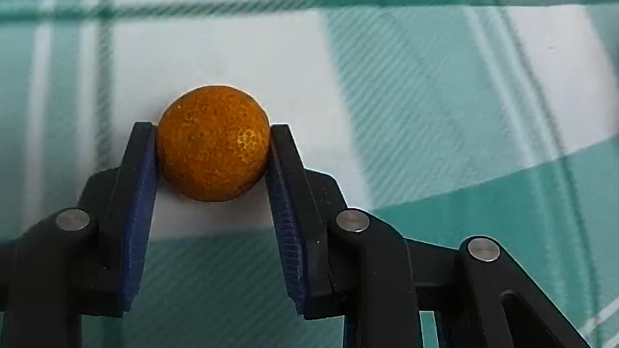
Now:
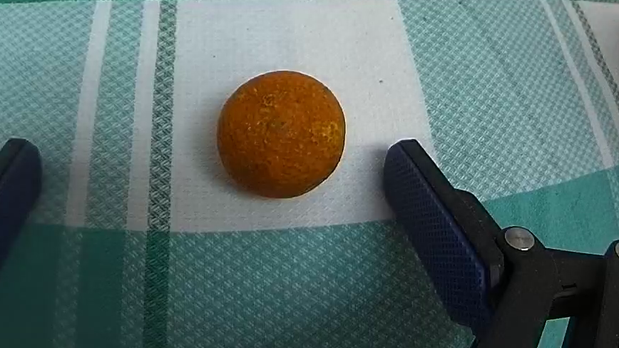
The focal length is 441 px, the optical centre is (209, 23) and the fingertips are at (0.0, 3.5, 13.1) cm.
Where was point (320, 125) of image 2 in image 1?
[236, 133]
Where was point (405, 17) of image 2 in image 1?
[330, 31]
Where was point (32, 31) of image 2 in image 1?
out of view
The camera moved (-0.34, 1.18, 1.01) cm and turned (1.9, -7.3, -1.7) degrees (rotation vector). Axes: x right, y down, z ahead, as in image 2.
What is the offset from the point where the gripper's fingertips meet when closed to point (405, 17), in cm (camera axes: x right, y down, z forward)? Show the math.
In image 1: (330, 31)
Lens distortion: significant, but it mostly cancels in the depth
Corrected for the turn = (330, 31) rotated by (-1.9, 7.3, 1.7) degrees = (393, 51)
Disparity in y = 51 - 17 = 34 px
Pixels from centre = 51 - 23 = 28 px
Depth = (focal length × move down - pixels from centre × move ahead) / disparity = (441 × 1.18 - 28 × 1.01) / 34 = (520.38 - 28.28) / 34 = 492.1 / 34 = 14.5 cm
Right of the camera ≈ 6.9 cm
Down from the camera ≈ -0.2 cm
Offset = (right, down, depth) - fingertips = (6.9, -0.2, 14.5) - (0.0, 3.5, 13.1) = (6.9, -3.7, 1.4) cm
Between the fingers? no
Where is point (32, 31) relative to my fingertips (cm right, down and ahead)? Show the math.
In image 1: out of view, so can't triangulate
Estimated depth ≈ 14.1 cm
Right of the camera ≈ -6.0 cm
Down from the camera ≈ 0.3 cm
Offset = (right, down, depth) - fingertips = (-6.0, 0.3, 14.1) - (0.0, 3.5, 13.1) = (-6.0, -3.2, 1.0) cm
Between the fingers? no
